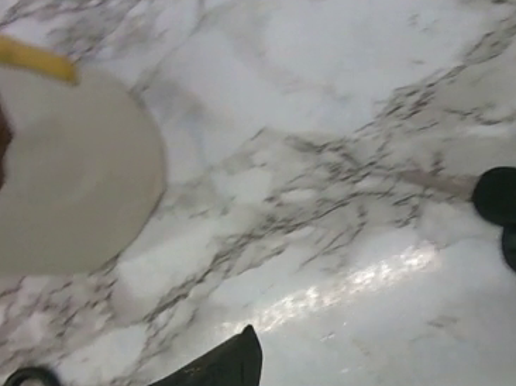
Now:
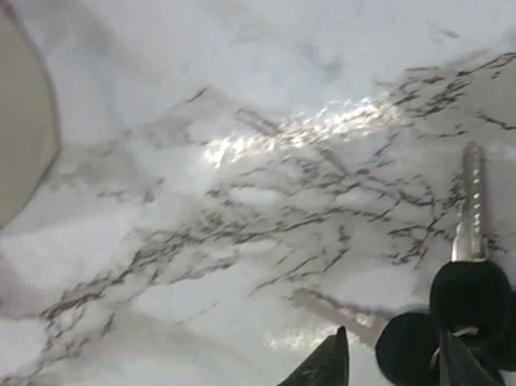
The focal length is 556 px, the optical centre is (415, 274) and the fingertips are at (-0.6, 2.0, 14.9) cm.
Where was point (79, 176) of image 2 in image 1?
[177, 205]
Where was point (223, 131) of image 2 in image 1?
[276, 154]
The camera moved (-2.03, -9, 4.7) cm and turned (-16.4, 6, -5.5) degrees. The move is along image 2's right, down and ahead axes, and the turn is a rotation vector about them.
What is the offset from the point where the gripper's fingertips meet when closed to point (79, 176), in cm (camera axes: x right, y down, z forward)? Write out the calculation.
In image 1: (177, 205)
Lens distortion: small
Corrected for the turn = (177, 205) rotated by (16.4, -6, 5.5) degrees = (96, -7)
Disparity in y = -7 - 176 = -183 px
Pixels from centre = -7 - 274 = -281 px
Depth = (focal length * move down - pixels from centre * move ahead) / disparity = (556 * (-9) - (-281) * 4.7) / (-183) = (-5004 - (-1320.7)) / (-183) = -3683.3 / (-183) = 20.1 cm
Right of the camera ~ -12.3 cm
Down from the camera ~ -3.6 cm
From the fingertips = (right, down, depth) - fingertips = (-12.3, -3.6, 20.1) - (-0.6, 2.0, 14.9) = (-11.7, -5.6, 5.2) cm
Is that point where the fingertips would close? no
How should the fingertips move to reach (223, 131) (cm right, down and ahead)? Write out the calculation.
In image 1: (276, 154)
Lens distortion: small
Corrected for the turn = (276, 154) rotated by (16.4, -6, 5.5) degrees = (214, -55)
Disparity in y = -55 - 131 = -186 px
Pixels from centre = -55 - 274 = -329 px
Depth = (focal length * move down - pixels from centre * move ahead) / disparity = (556 * (-9) - (-329) * 4.7) / (-186) = (-5004 - (-1546.3)) / (-186) = -3457.7 / (-186) = 18.6 cm
Right of the camera = (x - centre x) * depth / focal length = (223 - 415) * 18.6 / 556 = -6.4 cm
Down from the camera = (y - centre y) * depth / focal length = (131 - 274) * 18.6 / 556 = -4.8 cm
From the fingertips = (right, down, depth) - fingertips = (-6.4, -4.8, 18.6) - (-0.6, 2.0, 14.9) = (-5.8, -6.8, 3.7) cm
Is that point where the fingertips would close? no
